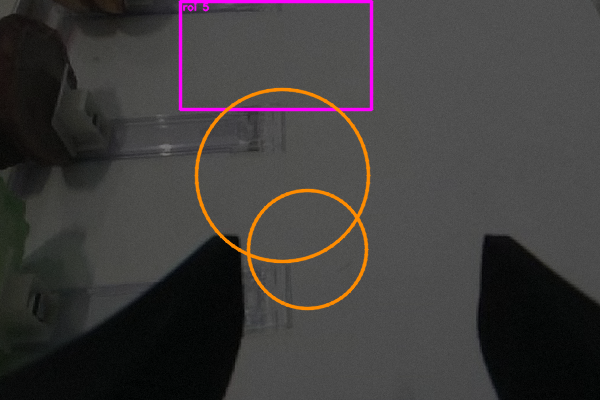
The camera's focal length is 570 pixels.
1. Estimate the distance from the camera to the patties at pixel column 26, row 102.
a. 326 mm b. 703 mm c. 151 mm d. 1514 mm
a. 326 mm
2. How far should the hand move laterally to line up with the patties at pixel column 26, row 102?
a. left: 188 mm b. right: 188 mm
a. left: 188 mm
